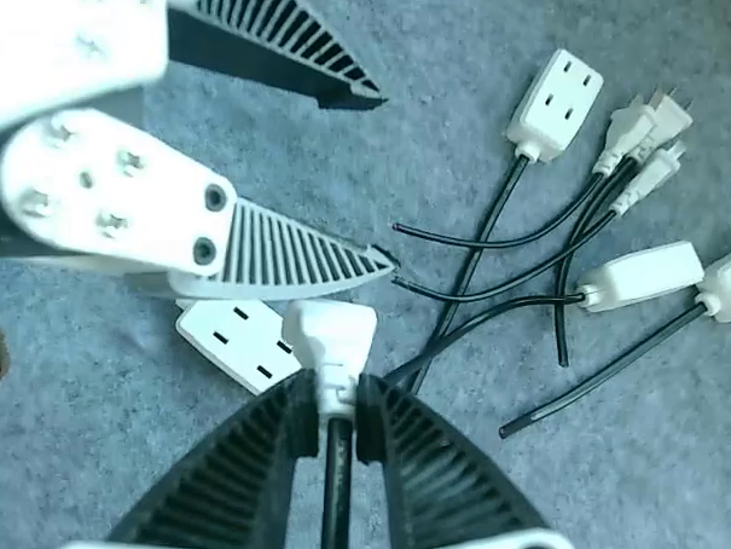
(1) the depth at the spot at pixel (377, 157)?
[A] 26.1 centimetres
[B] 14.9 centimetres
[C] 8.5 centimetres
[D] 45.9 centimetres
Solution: [A] 26.1 centimetres
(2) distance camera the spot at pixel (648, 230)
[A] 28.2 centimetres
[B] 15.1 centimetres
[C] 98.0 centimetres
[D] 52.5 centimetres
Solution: [A] 28.2 centimetres
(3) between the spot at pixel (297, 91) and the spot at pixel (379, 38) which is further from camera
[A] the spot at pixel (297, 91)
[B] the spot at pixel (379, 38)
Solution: [B] the spot at pixel (379, 38)
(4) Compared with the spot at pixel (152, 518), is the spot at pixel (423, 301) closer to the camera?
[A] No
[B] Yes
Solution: [A] No
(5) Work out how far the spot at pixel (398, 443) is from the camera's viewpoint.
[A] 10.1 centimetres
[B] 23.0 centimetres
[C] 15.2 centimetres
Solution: [A] 10.1 centimetres
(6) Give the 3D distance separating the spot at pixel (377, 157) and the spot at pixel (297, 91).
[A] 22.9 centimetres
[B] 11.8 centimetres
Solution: [B] 11.8 centimetres
